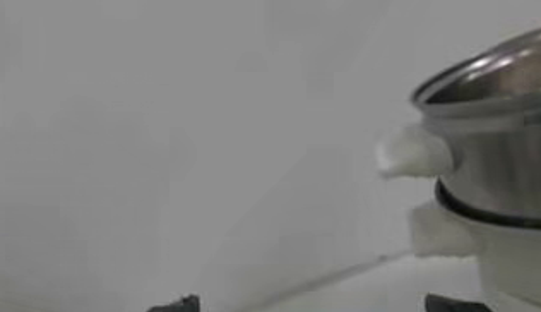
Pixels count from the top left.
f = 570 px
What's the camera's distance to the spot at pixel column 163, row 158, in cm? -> 69.4
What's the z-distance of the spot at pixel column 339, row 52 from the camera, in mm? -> 665
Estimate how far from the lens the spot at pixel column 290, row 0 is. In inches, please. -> 25.8
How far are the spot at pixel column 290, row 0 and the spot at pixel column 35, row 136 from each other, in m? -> 0.348
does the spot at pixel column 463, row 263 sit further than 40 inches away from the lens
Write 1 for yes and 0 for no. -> 0
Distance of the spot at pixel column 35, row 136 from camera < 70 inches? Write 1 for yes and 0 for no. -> 1
